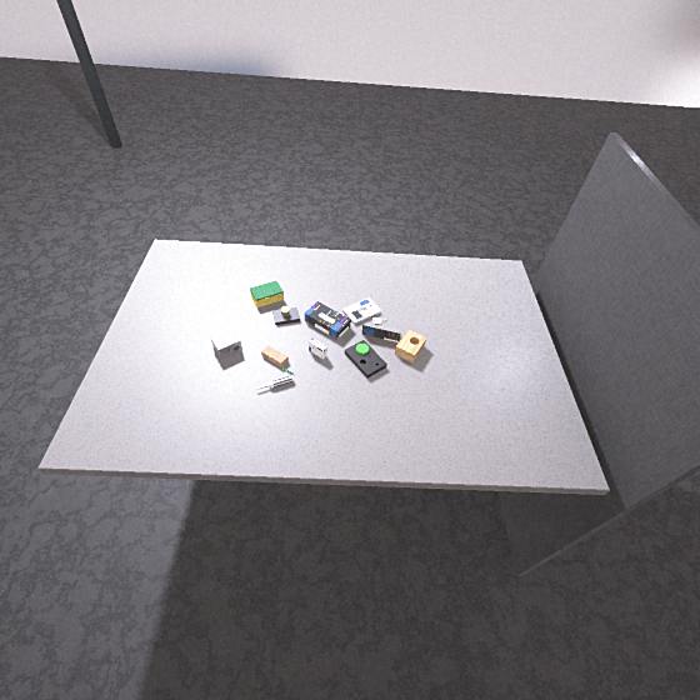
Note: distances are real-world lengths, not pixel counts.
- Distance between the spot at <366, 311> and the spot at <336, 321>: 120 millimeters
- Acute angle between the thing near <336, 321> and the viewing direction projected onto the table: 59 degrees
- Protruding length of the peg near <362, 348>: 7 millimeters
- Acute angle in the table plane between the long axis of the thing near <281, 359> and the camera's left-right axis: 33 degrees
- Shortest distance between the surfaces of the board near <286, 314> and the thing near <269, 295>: 40 millimeters
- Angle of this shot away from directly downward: 40 degrees
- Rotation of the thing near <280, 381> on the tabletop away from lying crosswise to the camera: 23 degrees
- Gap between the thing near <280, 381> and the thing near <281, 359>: 40 millimeters
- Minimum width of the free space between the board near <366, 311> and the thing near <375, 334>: 15 millimeters
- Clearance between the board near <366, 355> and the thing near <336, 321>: 50 millimeters
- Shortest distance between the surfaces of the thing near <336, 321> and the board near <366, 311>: 15 millimeters
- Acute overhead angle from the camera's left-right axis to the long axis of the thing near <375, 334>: 14 degrees
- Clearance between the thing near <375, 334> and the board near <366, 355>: 31 millimeters
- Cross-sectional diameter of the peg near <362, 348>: 33 millimeters
